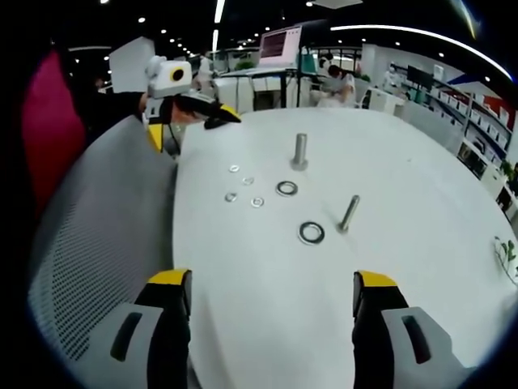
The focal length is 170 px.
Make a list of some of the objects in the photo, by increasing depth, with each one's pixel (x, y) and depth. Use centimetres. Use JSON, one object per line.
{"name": "silver metal bolt", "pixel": [343, 226], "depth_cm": 20.6}
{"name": "metal washer", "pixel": [304, 225], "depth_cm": 22.2}
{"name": "metal washer", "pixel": [256, 202], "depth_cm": 25.6}
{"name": "silver metal bolt", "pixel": [230, 197], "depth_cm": 26.6}
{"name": "metal washer", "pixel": [294, 187], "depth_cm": 27.8}
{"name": "silver metal bolt", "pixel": [299, 163], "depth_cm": 30.3}
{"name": "gray mesh chair", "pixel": [362, 85], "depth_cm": 194.4}

